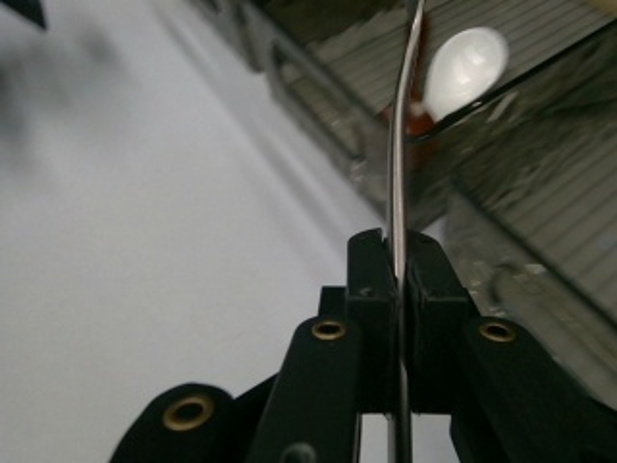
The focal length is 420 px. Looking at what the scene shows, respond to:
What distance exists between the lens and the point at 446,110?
254mm

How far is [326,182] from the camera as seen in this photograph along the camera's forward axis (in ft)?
0.814

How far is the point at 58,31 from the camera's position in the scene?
14.96 inches

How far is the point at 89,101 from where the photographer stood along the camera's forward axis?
323 millimetres

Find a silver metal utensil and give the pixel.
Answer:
[400, 145]

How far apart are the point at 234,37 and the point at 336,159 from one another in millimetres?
134

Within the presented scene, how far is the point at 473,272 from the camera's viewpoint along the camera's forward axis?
17.0 cm

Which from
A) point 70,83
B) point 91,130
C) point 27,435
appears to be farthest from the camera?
point 70,83

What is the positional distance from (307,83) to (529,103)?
0.112 meters

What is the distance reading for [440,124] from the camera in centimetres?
16.1

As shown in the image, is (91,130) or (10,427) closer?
(10,427)

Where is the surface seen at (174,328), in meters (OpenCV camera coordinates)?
(-0.066, 0.049, 0.216)

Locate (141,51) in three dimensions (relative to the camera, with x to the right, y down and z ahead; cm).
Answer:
(-13.2, -14.4, 34.6)

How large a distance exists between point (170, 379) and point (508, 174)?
0.667 feet

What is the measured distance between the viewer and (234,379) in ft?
0.651

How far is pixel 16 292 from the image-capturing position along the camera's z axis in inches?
9.63

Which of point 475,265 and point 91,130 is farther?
point 91,130

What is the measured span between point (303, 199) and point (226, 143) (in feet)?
0.233
